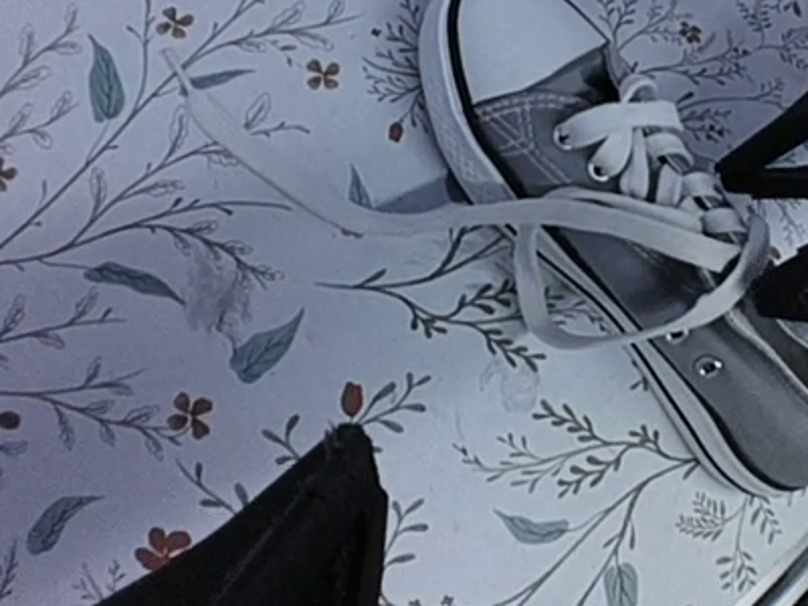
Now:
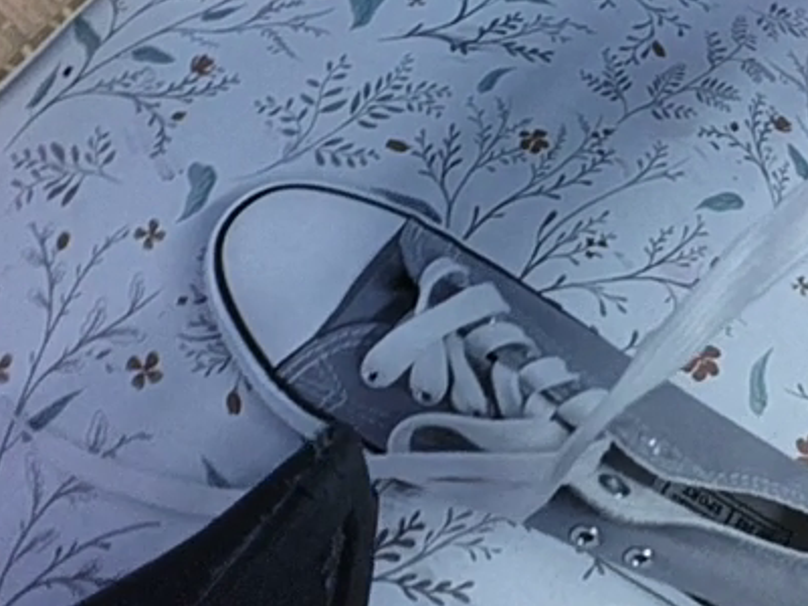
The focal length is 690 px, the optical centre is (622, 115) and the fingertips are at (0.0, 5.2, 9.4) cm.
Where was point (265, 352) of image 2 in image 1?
[469, 89]
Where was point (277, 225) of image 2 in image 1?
out of view
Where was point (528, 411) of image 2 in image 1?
[683, 207]
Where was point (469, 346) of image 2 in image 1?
[648, 144]
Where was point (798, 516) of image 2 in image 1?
out of view
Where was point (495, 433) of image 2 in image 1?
[649, 211]
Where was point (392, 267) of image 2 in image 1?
[594, 68]
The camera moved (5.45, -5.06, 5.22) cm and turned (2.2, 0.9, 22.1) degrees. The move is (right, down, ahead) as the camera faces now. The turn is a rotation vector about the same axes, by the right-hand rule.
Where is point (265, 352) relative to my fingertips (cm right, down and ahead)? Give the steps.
In image 1: (469, 89)
Lens distortion: too large to triangulate
Depth ≈ 18.2 cm
Right of the camera ≈ -10.8 cm
Down from the camera ≈ 7.2 cm
From the fingertips = (right, down, depth) − fingertips = (-10.8, 7.2, 18.2) − (0.0, 5.2, 9.4) = (-10.8, 2.0, 8.8) cm
Between the fingers? no
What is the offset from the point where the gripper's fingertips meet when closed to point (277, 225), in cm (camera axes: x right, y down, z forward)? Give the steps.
In image 1: out of view, so can't triangulate
Depth ≈ 20.3 cm
Right of the camera ≈ -11.2 cm
Down from the camera ≈ 3.6 cm
From the fingertips = (right, down, depth) − fingertips = (-11.2, 3.6, 20.3) − (0.0, 5.2, 9.4) = (-11.2, -1.6, 10.9) cm
Between the fingers? no
